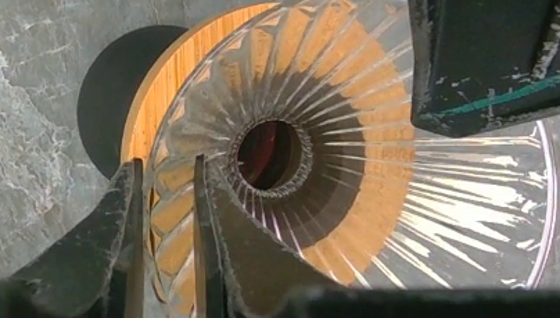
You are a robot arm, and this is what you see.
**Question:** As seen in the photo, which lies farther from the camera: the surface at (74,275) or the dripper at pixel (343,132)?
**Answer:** dripper at pixel (343,132)

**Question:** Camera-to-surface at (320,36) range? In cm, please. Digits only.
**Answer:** 18.8

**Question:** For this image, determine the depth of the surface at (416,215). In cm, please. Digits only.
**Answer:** 19.8

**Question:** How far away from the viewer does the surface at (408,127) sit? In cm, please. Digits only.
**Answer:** 20.1

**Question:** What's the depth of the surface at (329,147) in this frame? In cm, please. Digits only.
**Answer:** 19.8

